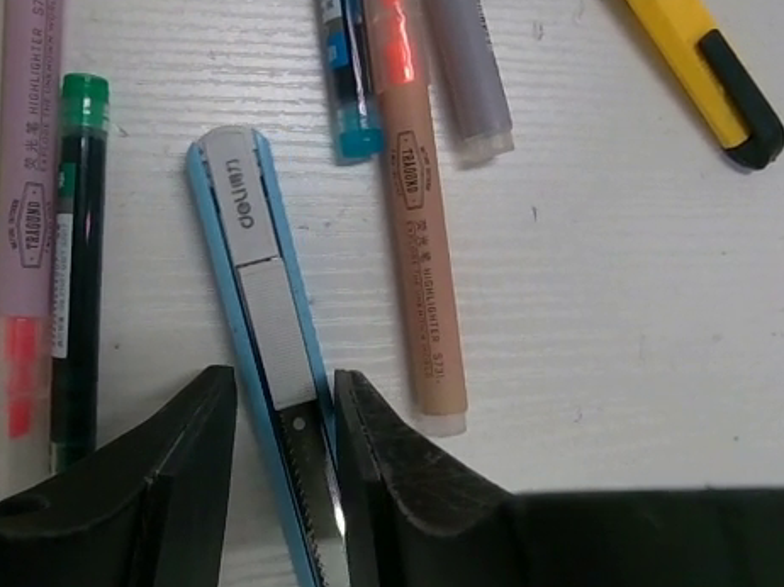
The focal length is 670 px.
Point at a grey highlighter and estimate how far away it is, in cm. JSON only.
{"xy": [464, 29], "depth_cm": 14.6}
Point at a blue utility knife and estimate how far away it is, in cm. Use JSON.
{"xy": [260, 267], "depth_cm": 14.3}
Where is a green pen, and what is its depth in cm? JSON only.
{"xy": [77, 267], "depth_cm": 13.7}
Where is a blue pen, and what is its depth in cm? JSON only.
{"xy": [341, 29], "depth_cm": 14.3}
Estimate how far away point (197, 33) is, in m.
0.143
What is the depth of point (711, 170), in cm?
16.9
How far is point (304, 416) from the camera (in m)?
0.146
